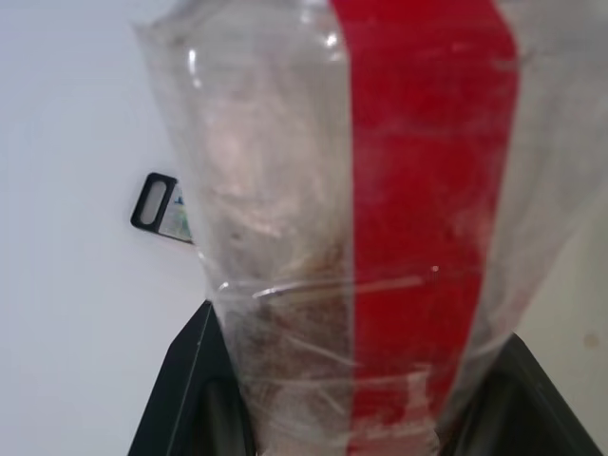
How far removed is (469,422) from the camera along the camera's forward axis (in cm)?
7.0

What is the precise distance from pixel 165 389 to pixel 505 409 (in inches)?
2.37

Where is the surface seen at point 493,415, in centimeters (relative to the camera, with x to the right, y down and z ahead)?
(3.5, 3.4, 6.8)

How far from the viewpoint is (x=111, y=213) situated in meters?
0.516

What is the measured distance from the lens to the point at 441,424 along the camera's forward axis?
0.069 metres

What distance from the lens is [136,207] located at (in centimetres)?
52.0

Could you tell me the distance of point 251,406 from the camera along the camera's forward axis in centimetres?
6.6

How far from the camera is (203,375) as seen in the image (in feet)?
0.208

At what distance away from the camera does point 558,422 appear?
61mm

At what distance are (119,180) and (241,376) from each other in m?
0.534

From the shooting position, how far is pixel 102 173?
0.516 metres

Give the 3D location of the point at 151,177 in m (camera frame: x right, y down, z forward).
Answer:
(-0.220, -0.075, 0.532)

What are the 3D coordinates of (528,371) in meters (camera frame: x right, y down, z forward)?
(0.040, 0.026, 0.067)

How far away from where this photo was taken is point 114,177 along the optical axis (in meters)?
0.524
